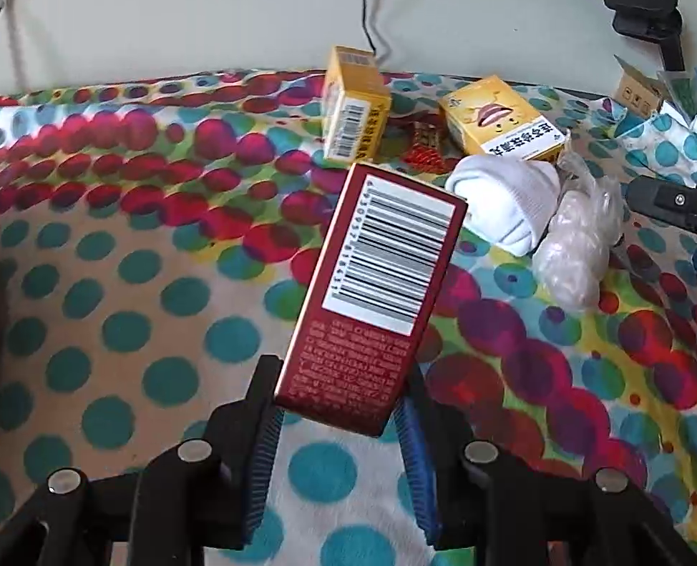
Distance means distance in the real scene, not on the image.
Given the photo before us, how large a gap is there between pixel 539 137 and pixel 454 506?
0.235 meters

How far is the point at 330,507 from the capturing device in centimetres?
14.0

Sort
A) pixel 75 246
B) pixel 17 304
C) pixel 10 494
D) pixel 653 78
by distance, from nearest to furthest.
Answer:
pixel 10 494 < pixel 17 304 < pixel 75 246 < pixel 653 78

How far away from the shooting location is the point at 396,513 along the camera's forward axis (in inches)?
5.50

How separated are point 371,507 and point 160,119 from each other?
0.272 m

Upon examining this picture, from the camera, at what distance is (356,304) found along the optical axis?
0.094 metres

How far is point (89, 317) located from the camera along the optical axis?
0.602 ft

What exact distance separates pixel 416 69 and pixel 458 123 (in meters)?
0.171

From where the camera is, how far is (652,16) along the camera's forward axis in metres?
0.284

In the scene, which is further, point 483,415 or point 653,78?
point 653,78

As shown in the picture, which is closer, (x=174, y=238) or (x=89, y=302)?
(x=89, y=302)

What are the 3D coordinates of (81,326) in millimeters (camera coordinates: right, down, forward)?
(-125, 23, 180)

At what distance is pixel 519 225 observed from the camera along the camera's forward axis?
206mm

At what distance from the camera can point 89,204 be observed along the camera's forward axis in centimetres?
23.7

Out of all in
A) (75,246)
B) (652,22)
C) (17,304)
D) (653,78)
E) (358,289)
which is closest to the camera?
(358,289)

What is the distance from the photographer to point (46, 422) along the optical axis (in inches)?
5.75

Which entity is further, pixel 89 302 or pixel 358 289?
pixel 89 302

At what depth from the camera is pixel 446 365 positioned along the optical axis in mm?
182

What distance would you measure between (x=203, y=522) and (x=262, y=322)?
13.1 cm

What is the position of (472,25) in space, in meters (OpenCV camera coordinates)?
(0.124, -0.250, 0.365)

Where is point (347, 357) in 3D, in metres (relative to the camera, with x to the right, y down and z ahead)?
(0.000, 0.016, 0.096)

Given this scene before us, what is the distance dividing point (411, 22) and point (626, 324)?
32.6 centimetres

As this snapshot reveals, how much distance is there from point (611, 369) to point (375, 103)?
0.633 ft
